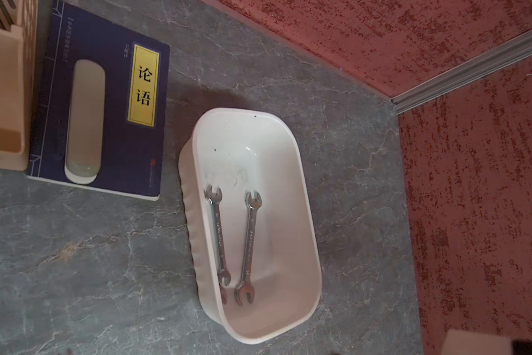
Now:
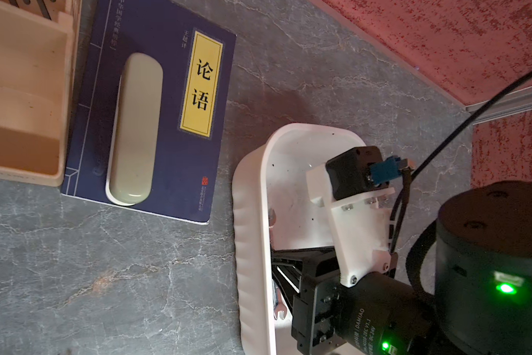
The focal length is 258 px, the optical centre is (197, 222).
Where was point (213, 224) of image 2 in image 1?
[165, 200]
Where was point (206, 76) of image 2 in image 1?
[147, 78]
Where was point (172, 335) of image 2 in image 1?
[135, 296]
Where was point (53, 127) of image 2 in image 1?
[15, 121]
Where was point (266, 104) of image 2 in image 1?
[204, 101]
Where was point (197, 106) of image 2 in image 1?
[141, 102]
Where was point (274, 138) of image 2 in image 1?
[202, 120]
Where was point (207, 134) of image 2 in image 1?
[152, 125]
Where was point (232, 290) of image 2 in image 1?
[187, 256]
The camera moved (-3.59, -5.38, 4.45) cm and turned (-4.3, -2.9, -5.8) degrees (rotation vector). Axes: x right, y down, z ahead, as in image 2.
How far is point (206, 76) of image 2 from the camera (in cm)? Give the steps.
In image 1: (147, 78)
Lens distortion: small, but non-square pixels can throw off triangulation
Depth ≈ 25.4 cm
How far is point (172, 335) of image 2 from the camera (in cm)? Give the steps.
In image 1: (135, 296)
Lens distortion: small, but non-square pixels can throw off triangulation
Depth ≈ 24.8 cm
